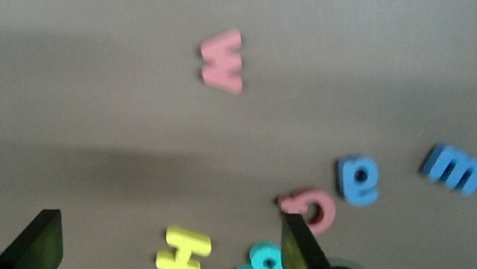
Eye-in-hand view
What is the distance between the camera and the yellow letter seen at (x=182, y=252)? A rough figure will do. roughly 25cm
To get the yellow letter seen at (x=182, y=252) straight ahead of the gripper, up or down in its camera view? down
